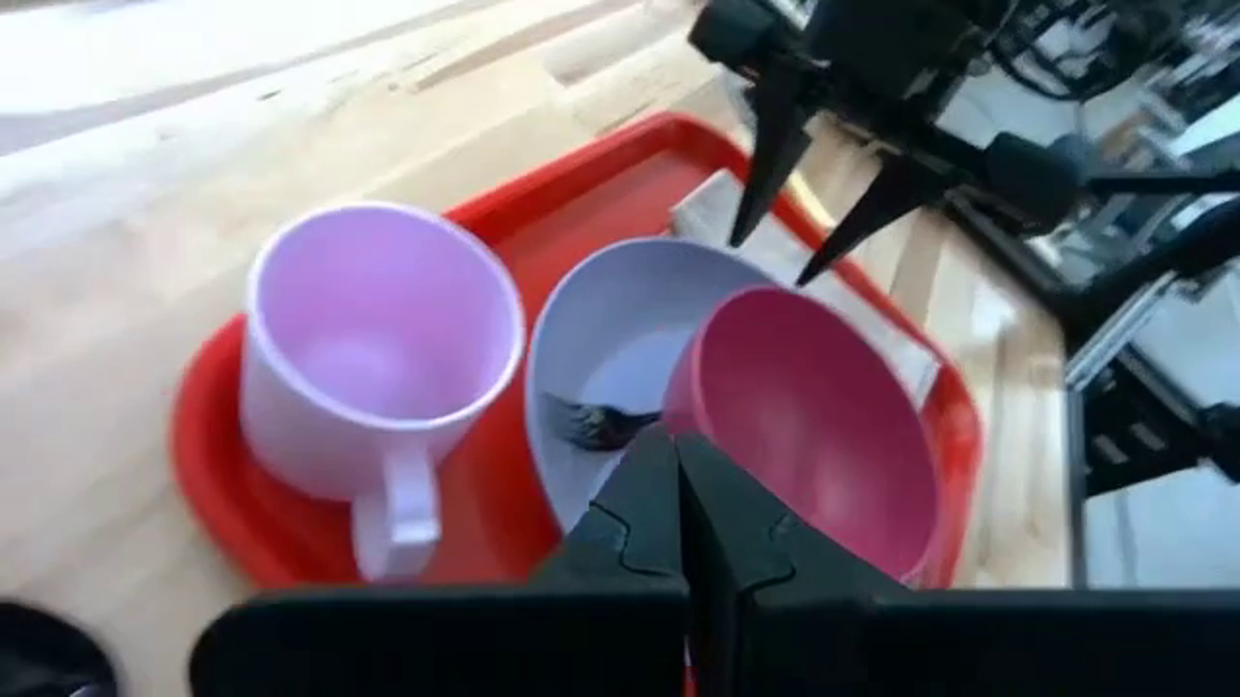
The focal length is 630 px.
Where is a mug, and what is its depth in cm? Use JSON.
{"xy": [378, 368], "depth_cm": 27.4}
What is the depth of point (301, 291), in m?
0.227
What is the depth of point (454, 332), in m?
0.255
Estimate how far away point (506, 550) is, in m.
0.273
